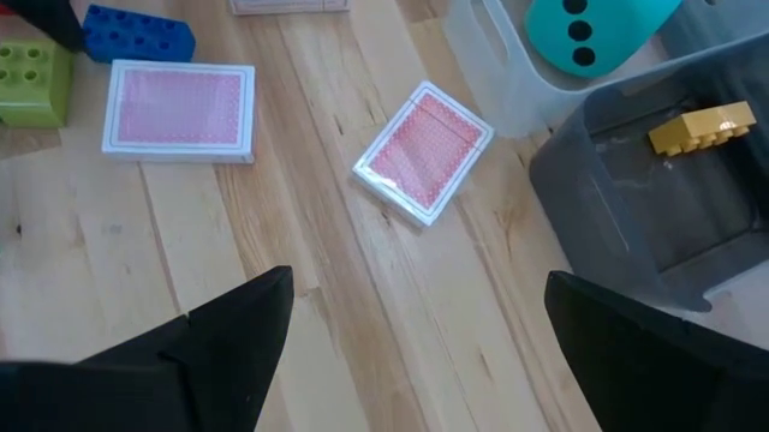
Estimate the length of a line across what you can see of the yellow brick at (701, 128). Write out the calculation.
Actual span ≈ 3.0 cm
Edge pixels: (697, 110), (706, 147)
Span in the image = √((706 − 697)² + (147 − 110)²) = 38 px
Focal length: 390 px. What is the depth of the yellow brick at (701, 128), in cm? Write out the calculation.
Distance from the camera = focal length × actual span ÷ span in the image = 390 × 3.0 ÷ 38 = 30.8 cm
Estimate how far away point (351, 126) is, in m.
0.293
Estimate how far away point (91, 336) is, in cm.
23.5
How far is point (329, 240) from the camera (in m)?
0.271
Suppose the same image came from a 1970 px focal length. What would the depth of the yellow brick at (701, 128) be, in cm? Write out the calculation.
Distance from the camera = focal length × actual span ÷ span in the image = 1970 × 3.0 ÷ 38 = 155.5 cm
